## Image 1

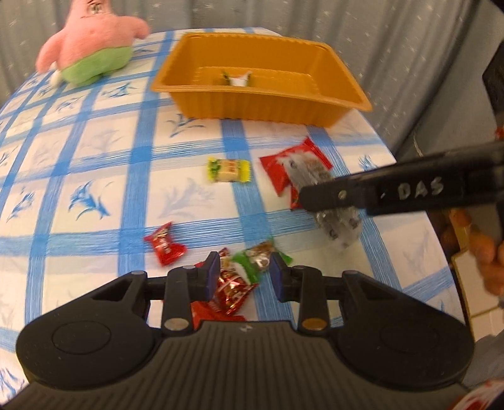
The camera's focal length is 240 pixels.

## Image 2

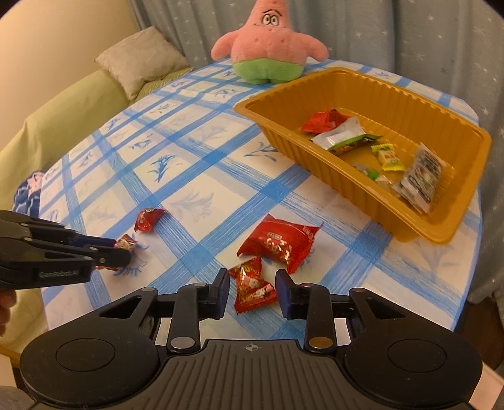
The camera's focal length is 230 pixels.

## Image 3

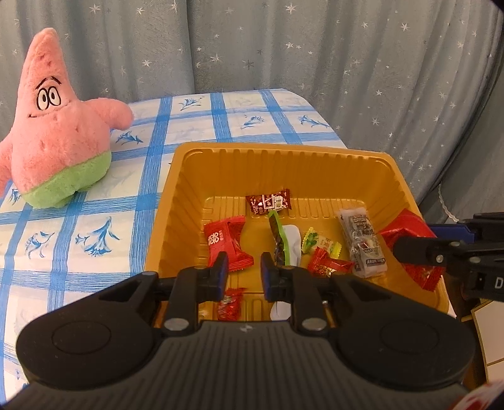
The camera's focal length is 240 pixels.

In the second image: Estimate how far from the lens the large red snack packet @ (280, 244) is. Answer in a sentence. Relative to the camera, the large red snack packet @ (280, 244) sits at a depth of 181 mm.
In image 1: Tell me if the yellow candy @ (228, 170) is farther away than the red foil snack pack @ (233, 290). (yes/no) yes
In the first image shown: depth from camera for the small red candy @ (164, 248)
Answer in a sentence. Looking through the camera, the small red candy @ (164, 248) is about 181 mm away.
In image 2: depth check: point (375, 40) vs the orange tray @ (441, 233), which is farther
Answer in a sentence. Of point (375, 40) and the orange tray @ (441, 233), the more distant from the viewpoint is point (375, 40).
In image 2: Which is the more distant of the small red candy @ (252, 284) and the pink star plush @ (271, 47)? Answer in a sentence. Depth comparison of the small red candy @ (252, 284) and the pink star plush @ (271, 47): the farther is the pink star plush.
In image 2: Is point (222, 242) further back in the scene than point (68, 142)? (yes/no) no
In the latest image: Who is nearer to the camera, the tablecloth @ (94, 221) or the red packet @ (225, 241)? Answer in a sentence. Weighing the tablecloth @ (94, 221) against the red packet @ (225, 241) for camera distance, the nearer is the red packet.
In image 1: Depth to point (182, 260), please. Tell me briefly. The camera is separated from point (182, 260) by 195 mm.
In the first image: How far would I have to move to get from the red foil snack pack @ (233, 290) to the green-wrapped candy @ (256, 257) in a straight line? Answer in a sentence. The distance from the red foil snack pack @ (233, 290) to the green-wrapped candy @ (256, 257) is 33 mm.
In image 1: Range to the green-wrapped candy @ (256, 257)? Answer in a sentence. From the lens, the green-wrapped candy @ (256, 257) is about 188 mm away.
